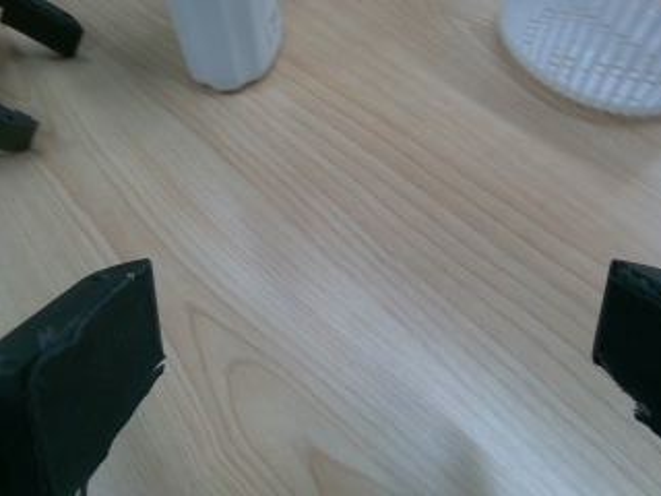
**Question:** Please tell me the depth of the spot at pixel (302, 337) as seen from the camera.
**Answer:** 16.9 cm

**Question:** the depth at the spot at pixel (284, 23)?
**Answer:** 28.7 cm

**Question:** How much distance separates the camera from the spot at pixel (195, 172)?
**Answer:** 22.0 cm

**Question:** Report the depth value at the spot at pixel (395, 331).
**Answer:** 16.9 cm

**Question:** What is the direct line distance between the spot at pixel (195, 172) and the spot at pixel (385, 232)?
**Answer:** 9.8 cm

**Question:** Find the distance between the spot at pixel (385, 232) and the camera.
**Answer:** 19.4 cm

